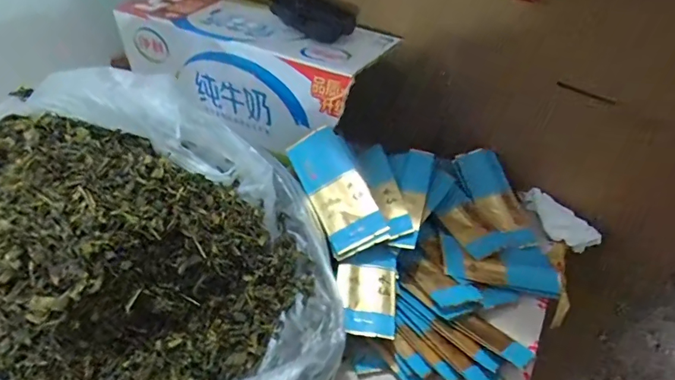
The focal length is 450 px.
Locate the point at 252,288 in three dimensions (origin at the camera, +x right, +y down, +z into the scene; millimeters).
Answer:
(-65, 76, 348)

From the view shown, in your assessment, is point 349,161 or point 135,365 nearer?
point 135,365

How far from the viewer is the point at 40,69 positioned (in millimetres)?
832

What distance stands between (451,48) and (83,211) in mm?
387

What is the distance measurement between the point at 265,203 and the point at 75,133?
0.517ft

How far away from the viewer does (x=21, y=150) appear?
32.1 cm

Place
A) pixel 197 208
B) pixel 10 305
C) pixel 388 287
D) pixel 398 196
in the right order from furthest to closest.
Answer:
pixel 398 196, pixel 388 287, pixel 197 208, pixel 10 305

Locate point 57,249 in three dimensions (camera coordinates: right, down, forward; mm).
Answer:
(-165, 35, 267)

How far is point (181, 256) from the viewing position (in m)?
0.318

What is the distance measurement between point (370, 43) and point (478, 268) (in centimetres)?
27.1

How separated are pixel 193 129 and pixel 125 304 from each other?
0.167m

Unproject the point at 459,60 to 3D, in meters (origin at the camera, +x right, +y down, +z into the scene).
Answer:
(0.138, -0.147, 0.516)

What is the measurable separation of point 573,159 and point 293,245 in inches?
14.98

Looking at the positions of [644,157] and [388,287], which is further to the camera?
[644,157]

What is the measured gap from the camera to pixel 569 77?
443mm

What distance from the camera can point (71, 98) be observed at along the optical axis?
0.359 meters

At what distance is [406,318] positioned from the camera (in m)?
0.425

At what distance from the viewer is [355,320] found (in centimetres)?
39.2

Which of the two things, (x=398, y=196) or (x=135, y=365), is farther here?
(x=398, y=196)

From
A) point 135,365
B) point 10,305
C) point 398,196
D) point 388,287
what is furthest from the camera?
point 398,196

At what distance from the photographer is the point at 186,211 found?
326mm

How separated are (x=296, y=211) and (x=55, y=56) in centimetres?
69.6

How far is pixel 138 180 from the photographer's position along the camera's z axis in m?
0.309
